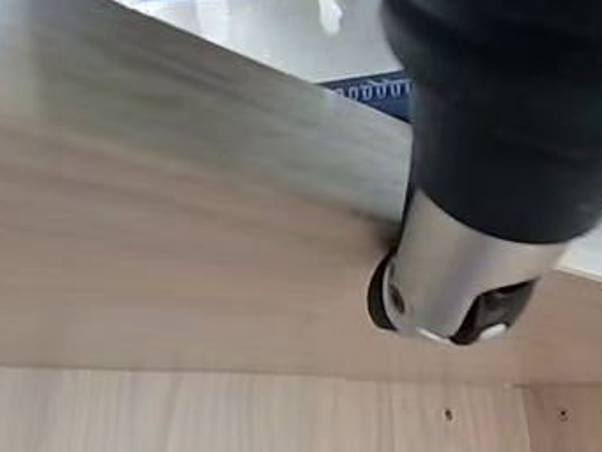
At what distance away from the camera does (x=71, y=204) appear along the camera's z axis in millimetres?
90

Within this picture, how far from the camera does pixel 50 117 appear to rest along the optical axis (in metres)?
0.071

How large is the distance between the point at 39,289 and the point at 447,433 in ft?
1.437

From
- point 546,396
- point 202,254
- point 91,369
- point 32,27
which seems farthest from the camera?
point 546,396

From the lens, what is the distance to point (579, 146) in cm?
6.3

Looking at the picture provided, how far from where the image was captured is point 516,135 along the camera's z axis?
65 millimetres

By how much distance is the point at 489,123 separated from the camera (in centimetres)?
6.6

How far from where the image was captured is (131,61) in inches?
3.10

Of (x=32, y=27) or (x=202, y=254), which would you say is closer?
(x=32, y=27)

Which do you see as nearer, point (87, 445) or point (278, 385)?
point (87, 445)

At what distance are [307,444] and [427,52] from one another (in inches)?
14.94

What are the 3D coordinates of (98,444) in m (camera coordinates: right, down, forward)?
(-0.115, 0.122, 0.326)

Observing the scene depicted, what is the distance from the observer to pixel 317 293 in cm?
14.7

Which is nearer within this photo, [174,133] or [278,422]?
[174,133]

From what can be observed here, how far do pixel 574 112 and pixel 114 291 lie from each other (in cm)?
11.9

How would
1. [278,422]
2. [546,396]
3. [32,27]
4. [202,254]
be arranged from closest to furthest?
[32,27] < [202,254] < [278,422] < [546,396]

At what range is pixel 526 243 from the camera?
0.266ft

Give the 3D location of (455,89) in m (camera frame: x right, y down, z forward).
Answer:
(0.018, -0.016, 0.064)

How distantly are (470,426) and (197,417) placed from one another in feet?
0.902

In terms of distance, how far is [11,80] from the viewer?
0.230 ft

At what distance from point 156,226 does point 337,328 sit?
0.374 ft

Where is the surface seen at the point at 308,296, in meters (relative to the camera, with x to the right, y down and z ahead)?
(0.002, 0.019, 0.151)

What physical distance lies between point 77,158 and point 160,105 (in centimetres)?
1.4
